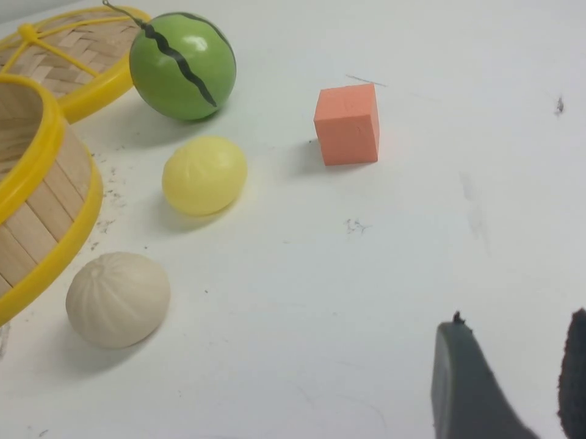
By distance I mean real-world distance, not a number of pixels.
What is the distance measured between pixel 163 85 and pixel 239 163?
0.298 feet

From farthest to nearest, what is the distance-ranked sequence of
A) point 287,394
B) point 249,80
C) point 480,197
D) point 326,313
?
point 249,80, point 480,197, point 326,313, point 287,394

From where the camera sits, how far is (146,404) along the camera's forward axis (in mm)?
261

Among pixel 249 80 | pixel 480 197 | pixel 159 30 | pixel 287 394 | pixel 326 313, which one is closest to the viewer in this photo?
pixel 287 394

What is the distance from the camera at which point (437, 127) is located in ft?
1.145

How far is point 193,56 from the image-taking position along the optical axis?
0.379 metres

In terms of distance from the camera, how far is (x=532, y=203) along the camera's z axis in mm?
285

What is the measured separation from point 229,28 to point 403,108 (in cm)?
24.4

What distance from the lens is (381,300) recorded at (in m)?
0.267

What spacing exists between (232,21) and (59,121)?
25.8 centimetres

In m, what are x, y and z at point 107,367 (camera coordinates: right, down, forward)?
(-0.095, 0.076, 0.284)

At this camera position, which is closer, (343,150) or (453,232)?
(453,232)

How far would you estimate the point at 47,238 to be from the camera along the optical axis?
33.0cm

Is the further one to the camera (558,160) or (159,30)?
(159,30)

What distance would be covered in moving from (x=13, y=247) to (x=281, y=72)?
244mm

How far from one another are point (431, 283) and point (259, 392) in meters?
0.096

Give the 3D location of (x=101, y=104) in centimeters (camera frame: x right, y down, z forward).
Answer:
(-16.4, -9.9, 48.0)

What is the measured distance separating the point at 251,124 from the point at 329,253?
0.152 metres

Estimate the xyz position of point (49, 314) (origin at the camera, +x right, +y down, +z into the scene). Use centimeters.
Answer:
(-14.2, 5.5, 32.4)

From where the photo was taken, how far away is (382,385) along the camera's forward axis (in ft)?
0.772

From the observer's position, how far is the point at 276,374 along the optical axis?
253mm

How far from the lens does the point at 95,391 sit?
0.901 ft
